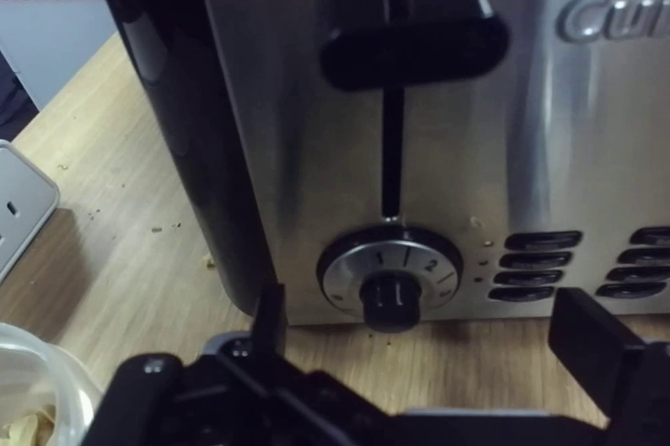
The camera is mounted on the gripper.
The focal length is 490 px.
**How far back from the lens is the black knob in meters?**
0.160

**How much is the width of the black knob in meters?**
0.019

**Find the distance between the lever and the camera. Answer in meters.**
0.106

